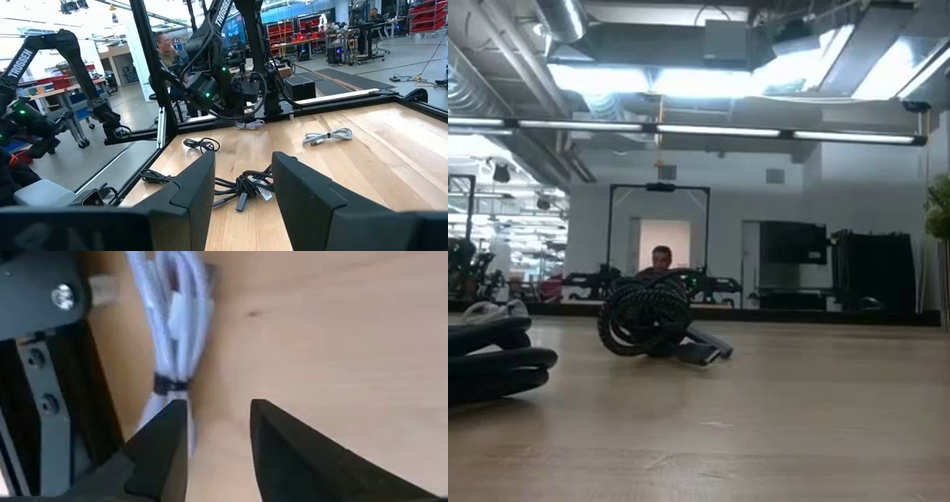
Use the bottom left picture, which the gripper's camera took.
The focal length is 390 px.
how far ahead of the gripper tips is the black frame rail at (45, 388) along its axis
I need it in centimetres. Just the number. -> 5.8
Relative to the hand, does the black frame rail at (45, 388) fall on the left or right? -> left
